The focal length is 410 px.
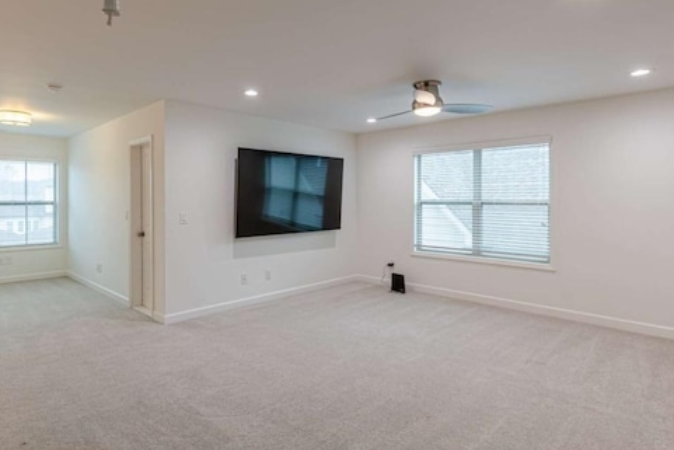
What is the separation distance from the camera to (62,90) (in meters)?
4.02

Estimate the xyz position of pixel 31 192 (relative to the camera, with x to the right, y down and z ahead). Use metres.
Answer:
(-5.28, -0.56, 6.86)

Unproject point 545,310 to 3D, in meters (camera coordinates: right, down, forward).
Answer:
(2.47, 1.01, 5.14)

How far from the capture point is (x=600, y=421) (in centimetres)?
278

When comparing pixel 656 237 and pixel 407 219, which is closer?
pixel 656 237

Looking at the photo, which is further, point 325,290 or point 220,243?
point 325,290

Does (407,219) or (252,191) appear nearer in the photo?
(252,191)

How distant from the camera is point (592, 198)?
188 inches

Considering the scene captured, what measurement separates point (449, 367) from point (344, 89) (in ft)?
9.05

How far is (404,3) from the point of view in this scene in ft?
7.69

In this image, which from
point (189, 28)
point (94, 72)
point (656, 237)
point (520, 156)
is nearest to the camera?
point (189, 28)

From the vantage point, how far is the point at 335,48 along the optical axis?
3022 millimetres

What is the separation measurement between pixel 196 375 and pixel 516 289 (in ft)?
12.9

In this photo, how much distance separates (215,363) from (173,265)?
1.50 meters

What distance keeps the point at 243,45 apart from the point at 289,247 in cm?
340

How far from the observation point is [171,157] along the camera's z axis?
4.54 meters

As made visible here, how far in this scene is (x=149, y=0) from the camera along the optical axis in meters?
2.23

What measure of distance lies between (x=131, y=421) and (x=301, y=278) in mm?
3617

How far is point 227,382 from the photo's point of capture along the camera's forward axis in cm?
321

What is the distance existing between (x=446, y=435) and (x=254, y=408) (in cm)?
123

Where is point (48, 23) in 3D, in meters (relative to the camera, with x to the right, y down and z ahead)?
(-1.84, -1.29, 2.49)

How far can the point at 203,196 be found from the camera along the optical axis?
15.9 feet

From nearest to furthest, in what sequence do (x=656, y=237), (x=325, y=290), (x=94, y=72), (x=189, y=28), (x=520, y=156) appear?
1. (x=189, y=28)
2. (x=94, y=72)
3. (x=656, y=237)
4. (x=520, y=156)
5. (x=325, y=290)
